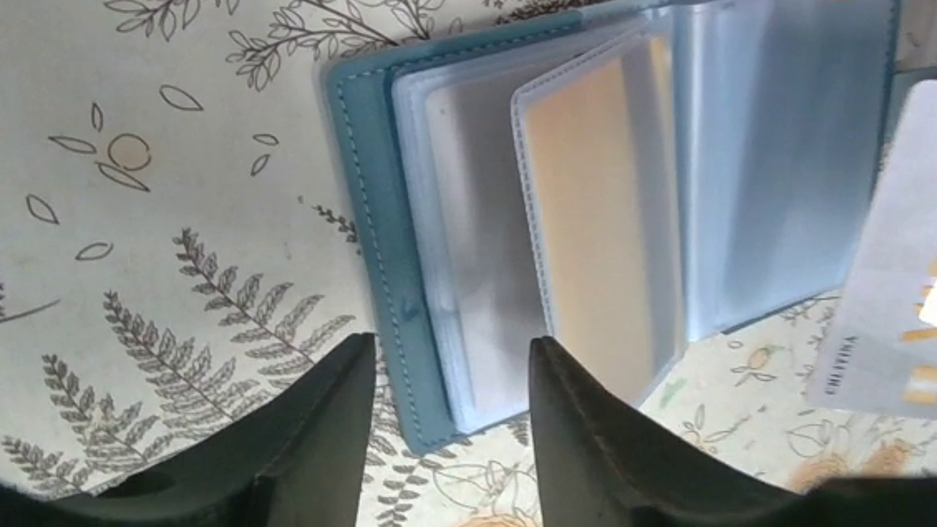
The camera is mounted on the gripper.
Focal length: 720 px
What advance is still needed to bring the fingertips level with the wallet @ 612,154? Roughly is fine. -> 4 centimetres
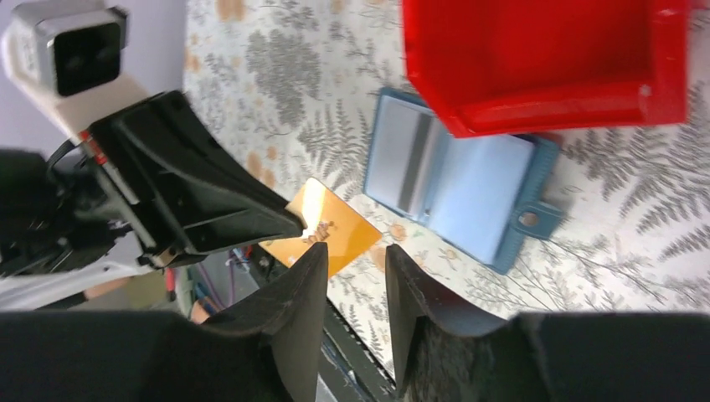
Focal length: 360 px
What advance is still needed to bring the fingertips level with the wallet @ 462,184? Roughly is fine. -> 10 centimetres
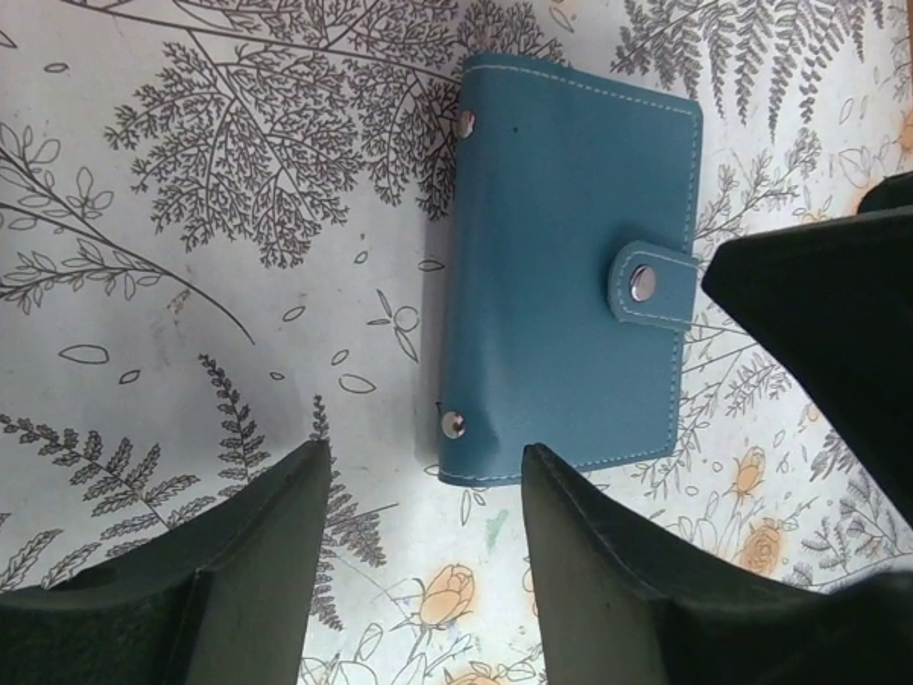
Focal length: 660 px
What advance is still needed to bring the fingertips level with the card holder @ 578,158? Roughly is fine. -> 7 centimetres
